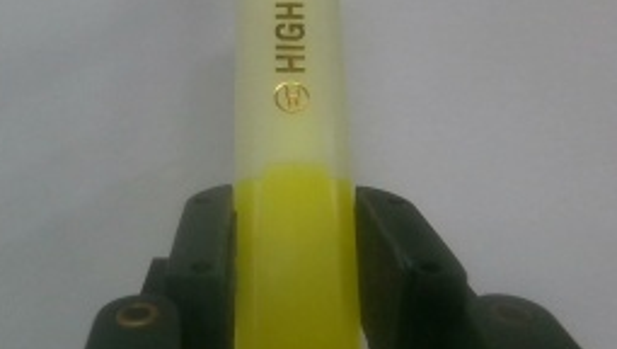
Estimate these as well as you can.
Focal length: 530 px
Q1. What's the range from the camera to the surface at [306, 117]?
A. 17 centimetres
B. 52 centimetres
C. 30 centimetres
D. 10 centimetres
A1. D

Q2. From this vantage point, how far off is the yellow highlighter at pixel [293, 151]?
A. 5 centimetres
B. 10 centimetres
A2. B

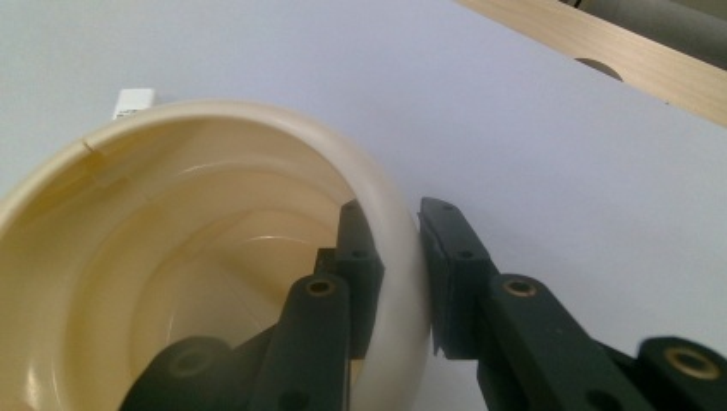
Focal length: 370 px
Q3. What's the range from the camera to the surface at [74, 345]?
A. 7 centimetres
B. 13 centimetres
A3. B

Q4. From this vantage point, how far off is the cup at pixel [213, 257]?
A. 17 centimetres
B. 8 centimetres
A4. A

